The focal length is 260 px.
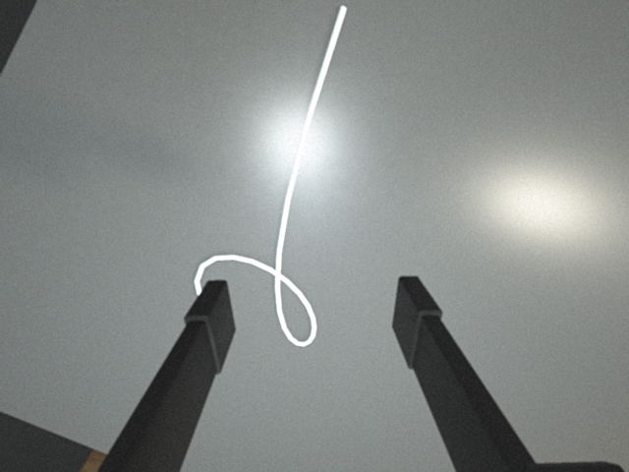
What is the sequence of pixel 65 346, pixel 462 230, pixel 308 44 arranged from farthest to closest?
pixel 65 346 > pixel 462 230 > pixel 308 44

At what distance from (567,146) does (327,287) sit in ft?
0.708

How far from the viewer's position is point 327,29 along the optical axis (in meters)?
0.159

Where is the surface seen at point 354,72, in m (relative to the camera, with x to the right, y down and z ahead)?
(0.026, -0.107, 0.169)

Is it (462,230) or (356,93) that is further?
(462,230)

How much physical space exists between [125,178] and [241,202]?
8.6cm

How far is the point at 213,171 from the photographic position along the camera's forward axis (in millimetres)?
193

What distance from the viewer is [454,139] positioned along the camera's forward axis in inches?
7.41

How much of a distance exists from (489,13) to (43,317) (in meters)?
0.429

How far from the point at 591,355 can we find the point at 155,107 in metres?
0.483

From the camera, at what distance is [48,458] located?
1628 mm

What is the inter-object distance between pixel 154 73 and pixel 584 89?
0.289m

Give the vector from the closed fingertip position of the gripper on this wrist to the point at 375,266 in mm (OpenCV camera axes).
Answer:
(55, -1, 124)

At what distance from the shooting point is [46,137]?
0.589ft

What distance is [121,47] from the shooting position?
0.525ft

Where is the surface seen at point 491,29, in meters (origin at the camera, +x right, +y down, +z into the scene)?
(0.111, -0.130, 0.162)

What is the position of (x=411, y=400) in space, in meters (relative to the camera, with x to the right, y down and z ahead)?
(0.116, 0.198, 0.310)

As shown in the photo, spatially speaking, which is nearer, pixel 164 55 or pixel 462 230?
pixel 164 55

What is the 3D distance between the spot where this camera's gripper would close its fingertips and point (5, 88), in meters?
0.243

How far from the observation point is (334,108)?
0.178 meters

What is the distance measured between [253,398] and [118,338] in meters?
0.157

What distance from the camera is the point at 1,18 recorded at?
0.738m

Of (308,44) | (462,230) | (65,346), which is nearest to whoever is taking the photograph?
(308,44)

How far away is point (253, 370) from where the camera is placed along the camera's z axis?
28.0cm

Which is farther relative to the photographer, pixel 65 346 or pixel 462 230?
pixel 65 346

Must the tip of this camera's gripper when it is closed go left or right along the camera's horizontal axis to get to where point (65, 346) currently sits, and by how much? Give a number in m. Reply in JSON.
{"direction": "left", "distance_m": 0.250}
